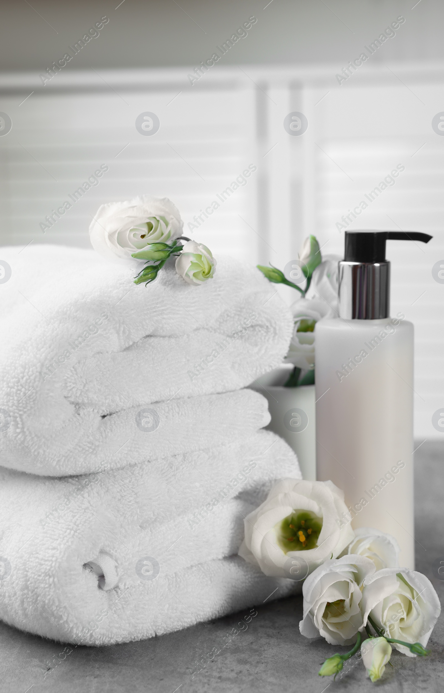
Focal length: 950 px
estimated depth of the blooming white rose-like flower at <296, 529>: 50.1 cm
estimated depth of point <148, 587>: 47.0 cm
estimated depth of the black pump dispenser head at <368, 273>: 50.6 cm
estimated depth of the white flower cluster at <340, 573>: 46.2 cm
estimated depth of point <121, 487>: 46.6 cm
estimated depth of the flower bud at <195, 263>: 47.1 cm
